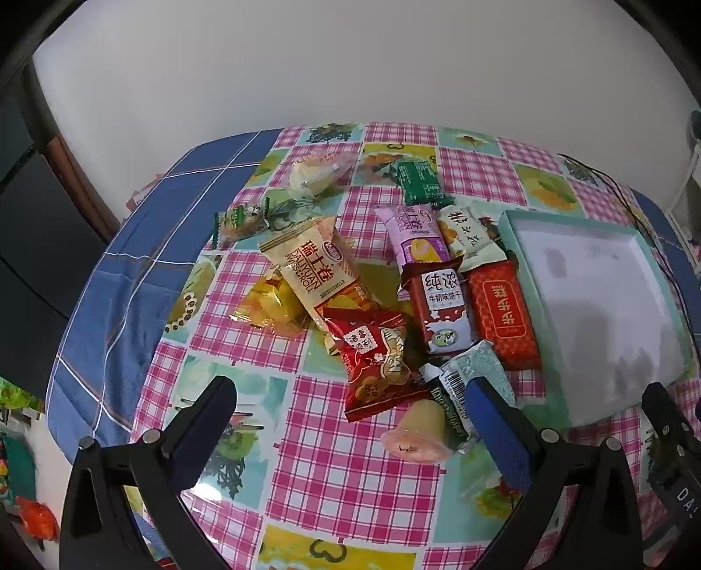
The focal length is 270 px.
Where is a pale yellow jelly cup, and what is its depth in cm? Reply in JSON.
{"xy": [417, 440], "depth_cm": 14.7}
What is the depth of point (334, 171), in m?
0.291
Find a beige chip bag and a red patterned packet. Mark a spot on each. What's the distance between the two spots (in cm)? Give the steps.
Beige chip bag: at (315, 262), depth ~ 19.4 cm
Red patterned packet: at (371, 339), depth ~ 17.6 cm
Gap in the image plane ~ 6.6 cm
Depth gap = 19.4 - 17.6 = 1.8 cm
Distance = sqrt(gap in the image plane**2 + depth gap**2) = sqrt(6.6**2 + 1.8**2) = 6.8 cm
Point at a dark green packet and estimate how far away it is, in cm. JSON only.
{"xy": [419, 185], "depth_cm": 28.6}
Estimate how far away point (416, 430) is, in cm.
15.1
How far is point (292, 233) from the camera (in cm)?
20.0
